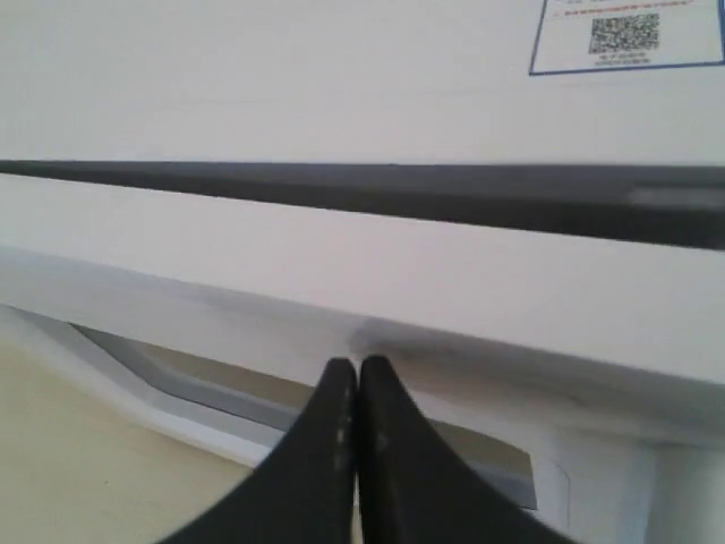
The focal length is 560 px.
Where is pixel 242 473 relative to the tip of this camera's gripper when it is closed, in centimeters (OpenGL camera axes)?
(-7.7, -11.5, -24.9)

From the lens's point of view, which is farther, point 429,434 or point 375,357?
point 375,357

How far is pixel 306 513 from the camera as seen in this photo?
0.211ft

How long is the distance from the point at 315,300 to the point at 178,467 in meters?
0.331

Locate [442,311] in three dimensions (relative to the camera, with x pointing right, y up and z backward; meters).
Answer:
(0.015, -0.011, -0.103)

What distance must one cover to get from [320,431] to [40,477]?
417 mm

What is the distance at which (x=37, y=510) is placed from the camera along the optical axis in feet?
1.287

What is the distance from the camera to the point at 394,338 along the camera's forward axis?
4.39 inches

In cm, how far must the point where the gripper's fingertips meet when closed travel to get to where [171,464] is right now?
32.4

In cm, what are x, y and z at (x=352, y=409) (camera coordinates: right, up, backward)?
(-0.1, -2.7, -9.5)

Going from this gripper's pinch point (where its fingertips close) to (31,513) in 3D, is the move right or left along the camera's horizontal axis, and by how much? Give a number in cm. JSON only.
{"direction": "left", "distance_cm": 22.9}

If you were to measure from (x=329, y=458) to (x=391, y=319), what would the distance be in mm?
34

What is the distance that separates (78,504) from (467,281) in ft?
1.290

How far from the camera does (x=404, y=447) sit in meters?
0.081

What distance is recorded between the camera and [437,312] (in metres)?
0.104

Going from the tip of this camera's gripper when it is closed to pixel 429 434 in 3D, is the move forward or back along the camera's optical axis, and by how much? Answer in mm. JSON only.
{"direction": "back", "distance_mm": 35}

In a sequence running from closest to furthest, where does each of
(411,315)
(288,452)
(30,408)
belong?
(288,452), (411,315), (30,408)

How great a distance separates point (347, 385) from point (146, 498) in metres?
0.345

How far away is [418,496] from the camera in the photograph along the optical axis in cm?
6.9

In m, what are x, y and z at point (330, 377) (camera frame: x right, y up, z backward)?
(-0.006, -0.024, -0.104)

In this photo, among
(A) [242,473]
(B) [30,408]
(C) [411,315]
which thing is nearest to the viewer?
(C) [411,315]

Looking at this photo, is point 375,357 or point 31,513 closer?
point 375,357

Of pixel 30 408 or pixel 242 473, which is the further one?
pixel 30 408

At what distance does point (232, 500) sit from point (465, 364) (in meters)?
0.056

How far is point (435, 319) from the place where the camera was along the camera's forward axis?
10.3 centimetres

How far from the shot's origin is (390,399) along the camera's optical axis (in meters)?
0.096

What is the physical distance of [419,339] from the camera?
10.8 cm
